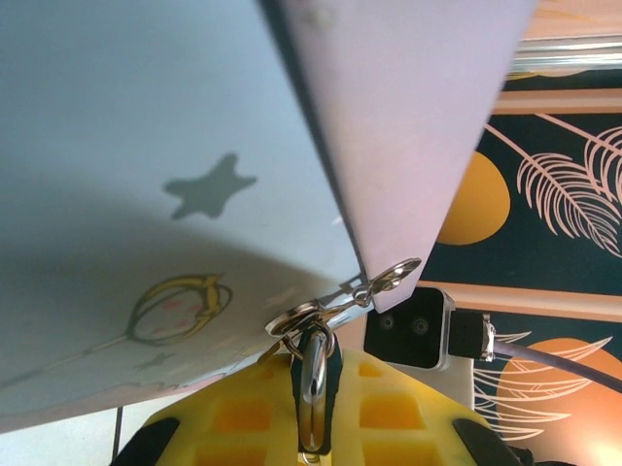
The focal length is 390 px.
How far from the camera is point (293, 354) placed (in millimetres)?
83

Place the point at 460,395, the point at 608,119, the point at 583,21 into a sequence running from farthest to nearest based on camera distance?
1. the point at 608,119
2. the point at 583,21
3. the point at 460,395

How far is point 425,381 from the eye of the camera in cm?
19.4

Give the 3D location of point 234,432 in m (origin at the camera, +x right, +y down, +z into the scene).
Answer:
(-0.012, 0.032, 0.061)

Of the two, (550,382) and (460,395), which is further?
(550,382)

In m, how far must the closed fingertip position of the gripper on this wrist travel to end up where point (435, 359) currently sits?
0.115

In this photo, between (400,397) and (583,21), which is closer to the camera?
(400,397)

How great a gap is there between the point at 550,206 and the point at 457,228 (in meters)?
0.157

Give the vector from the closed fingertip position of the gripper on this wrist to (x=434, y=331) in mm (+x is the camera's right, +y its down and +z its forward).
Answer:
(61, 14, 98)

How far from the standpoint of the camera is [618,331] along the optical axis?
61.3 centimetres

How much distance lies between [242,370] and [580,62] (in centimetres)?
81.1

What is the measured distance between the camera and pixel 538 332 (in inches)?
25.17

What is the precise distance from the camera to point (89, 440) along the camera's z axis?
167 mm

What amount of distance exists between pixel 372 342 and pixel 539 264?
572 millimetres

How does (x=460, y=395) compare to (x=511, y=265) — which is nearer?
(x=460, y=395)

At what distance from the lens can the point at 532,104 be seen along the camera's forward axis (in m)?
0.674

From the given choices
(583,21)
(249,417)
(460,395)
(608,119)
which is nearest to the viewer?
(249,417)

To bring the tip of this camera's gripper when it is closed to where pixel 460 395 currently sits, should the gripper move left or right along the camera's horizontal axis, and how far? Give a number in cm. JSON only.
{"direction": "right", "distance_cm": 7.3}

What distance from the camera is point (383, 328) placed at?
204 mm

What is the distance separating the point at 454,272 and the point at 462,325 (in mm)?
517

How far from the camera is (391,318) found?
0.668ft

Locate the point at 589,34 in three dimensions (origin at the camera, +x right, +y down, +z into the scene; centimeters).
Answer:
(46.3, -33.2, 62.9)

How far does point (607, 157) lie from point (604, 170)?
0.022 meters

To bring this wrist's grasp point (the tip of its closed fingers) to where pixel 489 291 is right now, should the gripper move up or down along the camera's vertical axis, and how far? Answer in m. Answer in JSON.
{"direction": "down", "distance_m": 0.064}

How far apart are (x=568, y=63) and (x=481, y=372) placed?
552 mm

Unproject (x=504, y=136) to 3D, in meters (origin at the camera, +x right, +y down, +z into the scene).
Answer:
(0.349, -0.176, 0.681)

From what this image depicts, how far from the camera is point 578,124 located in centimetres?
65.4
